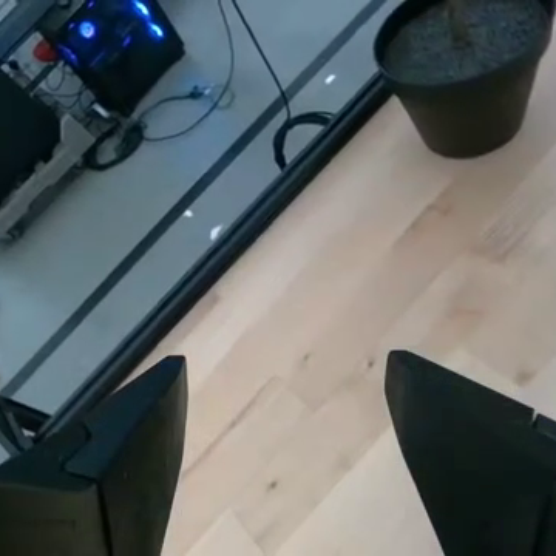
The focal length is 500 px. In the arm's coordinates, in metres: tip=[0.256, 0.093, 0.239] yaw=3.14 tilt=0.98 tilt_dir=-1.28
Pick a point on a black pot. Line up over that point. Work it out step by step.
Black pot: pixel (467, 70)
Where the gripper would land: (420, 519)
Offset right in the picture ≈ 0.095 m
Offset up in the picture ≈ 0.274 m
Picture right, in the arm's axes = (cos(yaw), sin(yaw)) = (cos(3.14), sin(3.14)) = (-1.000, 0.002)
Picture up, in the arm's axes = (-sin(yaw), cos(yaw)) = (-0.002, -1.000)
Move = offset right × picture right + offset up × picture up = 0.095 × (-1.000, 0.002) + 0.274 × (-0.002, -1.000) = (-0.096, -0.274) m
Goal = tip + move = (0.256, 0.093) + (-0.096, -0.274) = (0.160, -0.181) m
Distance to move = √((-0.096)² + (-0.274)²) = 0.290 m
Lined up before the move (within 0.02 m)? 0.290 ≥ 0.02, so no
